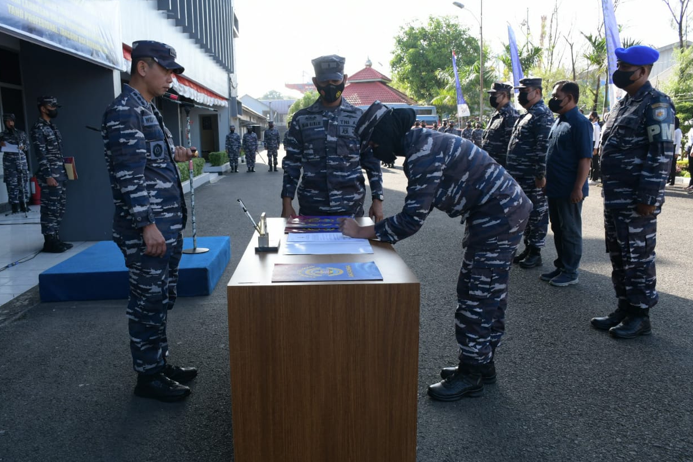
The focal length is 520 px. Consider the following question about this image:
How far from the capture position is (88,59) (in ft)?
19.4

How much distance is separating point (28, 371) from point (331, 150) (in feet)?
8.10

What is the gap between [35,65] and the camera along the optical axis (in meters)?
6.67

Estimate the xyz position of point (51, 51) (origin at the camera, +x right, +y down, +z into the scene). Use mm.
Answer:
(-3844, -2336, 6755)

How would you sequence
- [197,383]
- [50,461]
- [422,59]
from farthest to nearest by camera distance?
[422,59]
[197,383]
[50,461]

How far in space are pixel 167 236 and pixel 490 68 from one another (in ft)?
107

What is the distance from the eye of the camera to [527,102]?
536 cm

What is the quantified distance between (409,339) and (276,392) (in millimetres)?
555

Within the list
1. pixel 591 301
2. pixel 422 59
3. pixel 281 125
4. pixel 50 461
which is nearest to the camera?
pixel 50 461

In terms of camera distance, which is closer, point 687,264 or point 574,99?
point 574,99

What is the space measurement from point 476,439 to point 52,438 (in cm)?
212

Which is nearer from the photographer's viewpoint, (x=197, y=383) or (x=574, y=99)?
(x=197, y=383)

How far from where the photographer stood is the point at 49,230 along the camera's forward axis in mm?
6447

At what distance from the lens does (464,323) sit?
295 centimetres

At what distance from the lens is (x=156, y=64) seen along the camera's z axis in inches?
111

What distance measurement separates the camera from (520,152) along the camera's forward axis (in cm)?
544

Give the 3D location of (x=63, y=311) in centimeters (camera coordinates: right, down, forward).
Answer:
(-241, 68, 442)

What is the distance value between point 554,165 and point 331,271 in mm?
3534

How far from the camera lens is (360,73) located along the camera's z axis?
1856 inches

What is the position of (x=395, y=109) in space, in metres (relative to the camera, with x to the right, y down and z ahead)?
(0.24, -0.58, 2.48)

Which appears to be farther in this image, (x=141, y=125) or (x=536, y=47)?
(x=536, y=47)

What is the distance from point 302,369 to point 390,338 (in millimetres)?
364

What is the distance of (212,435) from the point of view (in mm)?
2611
